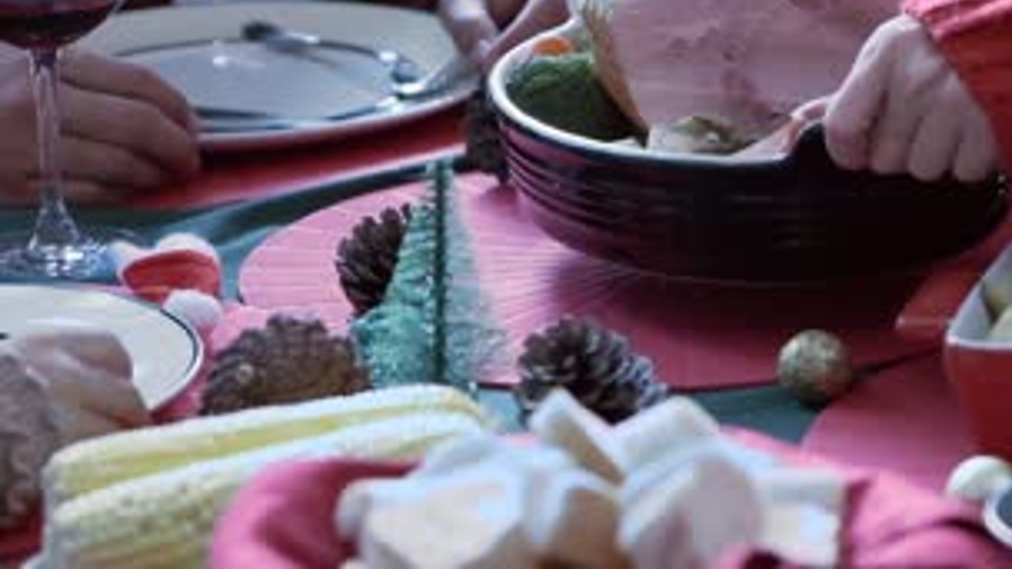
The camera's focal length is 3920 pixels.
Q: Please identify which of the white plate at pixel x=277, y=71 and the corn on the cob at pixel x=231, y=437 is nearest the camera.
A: The corn on the cob.
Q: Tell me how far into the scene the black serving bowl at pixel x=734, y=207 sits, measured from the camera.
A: 73 in.
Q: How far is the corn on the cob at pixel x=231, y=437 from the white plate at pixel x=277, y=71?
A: 32 in.
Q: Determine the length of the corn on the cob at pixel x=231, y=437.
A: 7 in.
